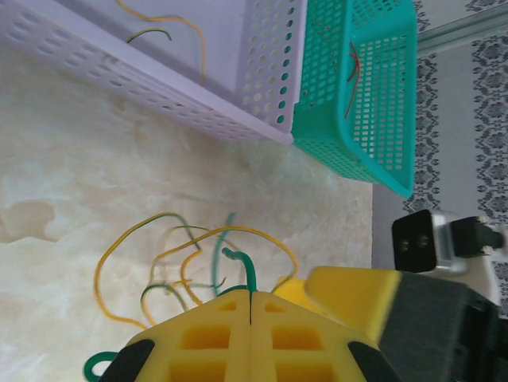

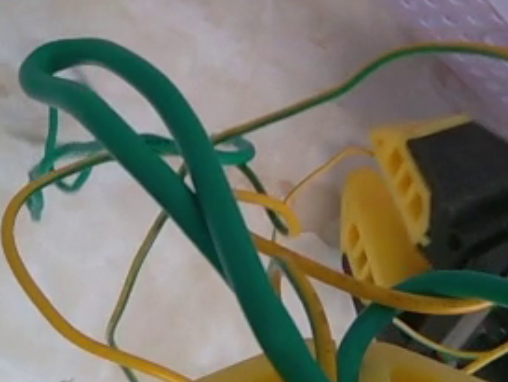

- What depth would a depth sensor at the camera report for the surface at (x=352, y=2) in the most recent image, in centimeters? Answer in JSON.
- {"estimate_cm": 34.3}
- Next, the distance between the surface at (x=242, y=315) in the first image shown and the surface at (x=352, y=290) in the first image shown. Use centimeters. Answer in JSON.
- {"estimate_cm": 7.7}
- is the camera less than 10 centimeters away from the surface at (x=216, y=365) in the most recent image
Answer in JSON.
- {"estimate": false}
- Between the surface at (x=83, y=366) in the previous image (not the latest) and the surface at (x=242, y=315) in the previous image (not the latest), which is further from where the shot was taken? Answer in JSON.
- {"estimate": "surface at (x=83, y=366) in the previous image (not the latest)"}
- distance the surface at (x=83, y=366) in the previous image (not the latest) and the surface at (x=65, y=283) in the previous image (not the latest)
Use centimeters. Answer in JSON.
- {"estimate_cm": 6.1}
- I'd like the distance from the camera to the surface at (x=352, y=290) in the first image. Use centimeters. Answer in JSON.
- {"estimate_cm": 13.6}
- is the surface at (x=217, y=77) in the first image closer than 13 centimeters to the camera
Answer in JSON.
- {"estimate": false}
